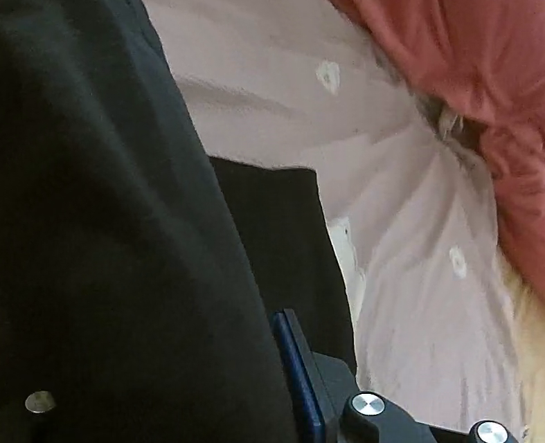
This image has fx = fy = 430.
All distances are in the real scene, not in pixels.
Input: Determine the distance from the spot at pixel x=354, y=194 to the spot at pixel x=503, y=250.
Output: It comes to 34.6 centimetres.
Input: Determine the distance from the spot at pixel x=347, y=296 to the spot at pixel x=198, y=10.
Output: It comes to 26.5 centimetres.
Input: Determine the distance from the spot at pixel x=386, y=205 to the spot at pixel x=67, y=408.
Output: It comes to 33.8 centimetres.
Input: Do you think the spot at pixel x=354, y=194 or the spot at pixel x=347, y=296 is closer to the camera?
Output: It's the spot at pixel x=347, y=296.
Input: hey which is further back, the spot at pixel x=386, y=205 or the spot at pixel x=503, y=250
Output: The spot at pixel x=503, y=250.
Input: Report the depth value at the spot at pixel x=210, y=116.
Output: The spot at pixel x=210, y=116 sits about 28.5 centimetres away.
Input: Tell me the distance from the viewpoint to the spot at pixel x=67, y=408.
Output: 7.8 centimetres.
